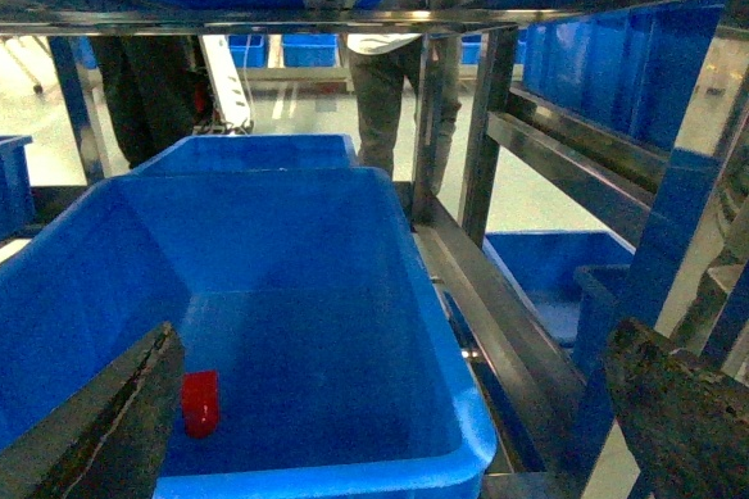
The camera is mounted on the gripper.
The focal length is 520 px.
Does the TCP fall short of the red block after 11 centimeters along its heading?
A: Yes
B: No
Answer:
A
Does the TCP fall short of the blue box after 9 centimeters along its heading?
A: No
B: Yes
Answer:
A
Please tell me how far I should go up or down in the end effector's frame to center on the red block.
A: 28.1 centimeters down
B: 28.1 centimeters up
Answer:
A
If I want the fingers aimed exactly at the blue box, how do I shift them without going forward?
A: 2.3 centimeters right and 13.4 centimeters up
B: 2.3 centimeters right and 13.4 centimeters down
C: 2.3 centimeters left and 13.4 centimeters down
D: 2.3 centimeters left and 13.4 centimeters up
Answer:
C
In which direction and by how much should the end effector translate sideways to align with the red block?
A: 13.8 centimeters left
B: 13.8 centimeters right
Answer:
A
